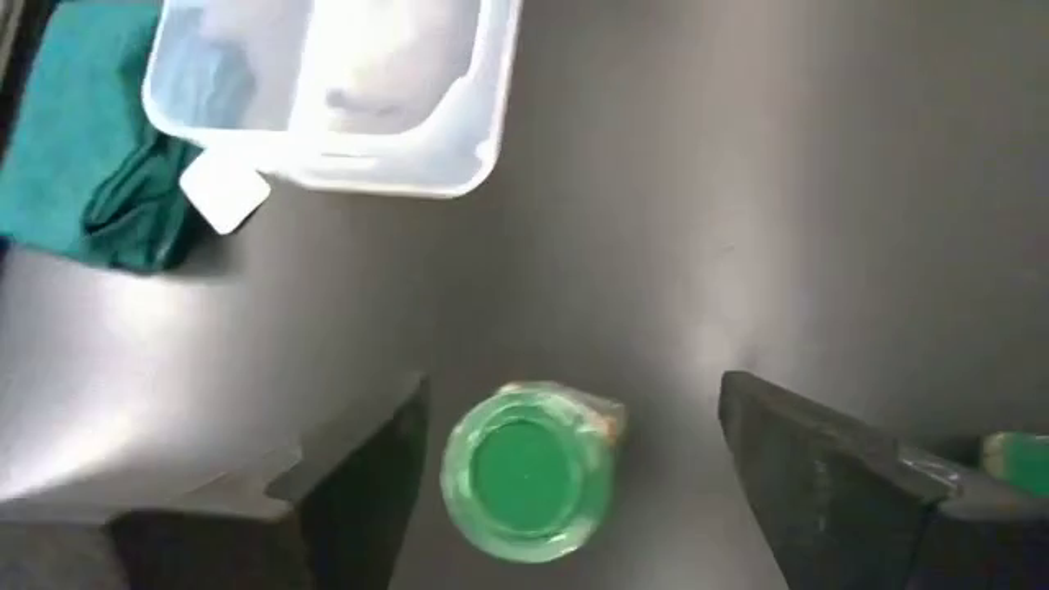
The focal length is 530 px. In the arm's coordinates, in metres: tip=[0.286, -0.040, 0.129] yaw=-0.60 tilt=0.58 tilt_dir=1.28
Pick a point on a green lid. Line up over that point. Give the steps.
Green lid: at (526, 474)
Where the gripper would land: (613, 399)
Offset right in the image ≈ -0.018 m
Offset up in the image ≈ -0.020 m
Image right, in the arm's axes = (cos(yaw), sin(yaw)) = (cos(-0.60), sin(-0.60)) = (0.825, -0.565)
Image up, in the arm's axes = (-sin(yaw), cos(yaw)) = (0.565, 0.825)
Move = offset right · image right + offset up · image up = -0.018 · (0.825, -0.565) + (-0.020) · (0.565, 0.825) = (-0.026, -0.006) m
New position = tip + move = (0.286, -0.040) + (-0.026, -0.006) = (0.260, -0.046) m
Length of the move = √((-0.026)² + (-0.006)²) = 0.027 m
Lined up before the move (within 0.02 m)? 0.027 ≥ 0.02, so no
